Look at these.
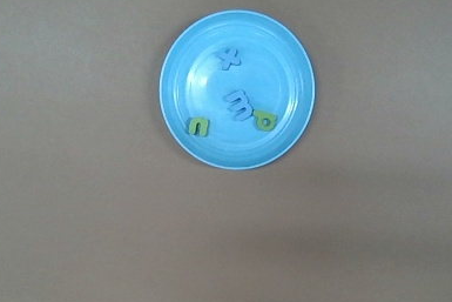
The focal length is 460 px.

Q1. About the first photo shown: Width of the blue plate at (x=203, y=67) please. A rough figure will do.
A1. 20cm

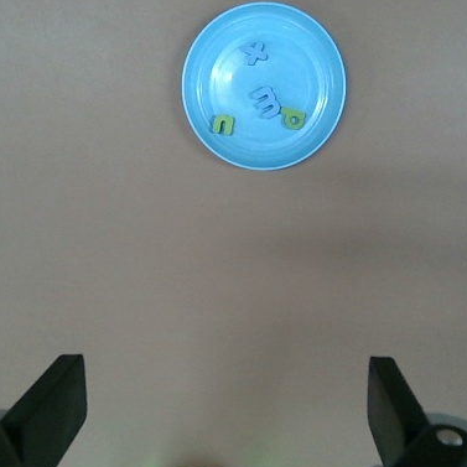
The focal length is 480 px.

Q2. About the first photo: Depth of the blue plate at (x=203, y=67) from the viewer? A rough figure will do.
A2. 59cm

